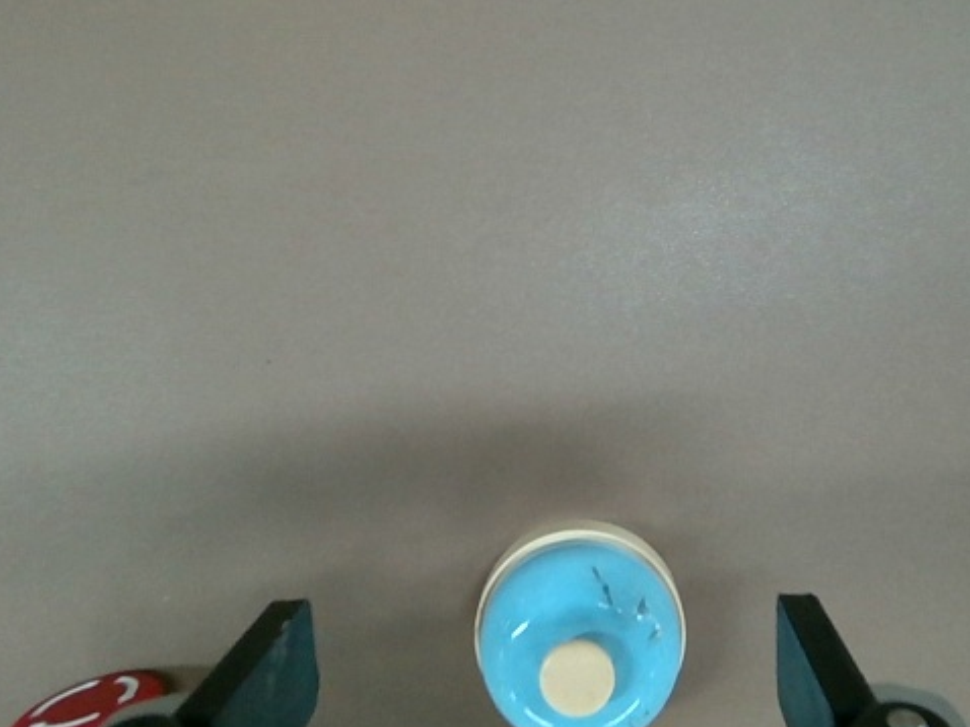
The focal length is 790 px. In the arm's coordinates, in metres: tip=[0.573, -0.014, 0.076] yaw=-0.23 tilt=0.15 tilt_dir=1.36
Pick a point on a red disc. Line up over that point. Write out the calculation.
Red disc: pixel (76, 711)
Spot straight below the gripper: (559, 536)
Offset right in the image ≈ -0.137 m
Offset up in the image ≈ -0.046 m
Image right, in the arm's axes = (cos(yaw), sin(yaw)) = (cos(-0.23), sin(-0.23)) = (0.974, -0.228)
Image up, in the arm's axes = (-sin(yaw), cos(yaw)) = (0.228, 0.974)
Move = offset right × image right + offset up × image up = -0.137 × (0.974, -0.228) + (-0.046) × (0.228, 0.974) = (-0.144, -0.014) m
Target = tip + move = (0.573, -0.014) + (-0.144, -0.014) = (0.429, -0.028) m
Distance to move = √((-0.144)² + (-0.014)²) = 0.145 m
Lined up already (within 0.02 m)? 0.145 ≥ 0.02, so no
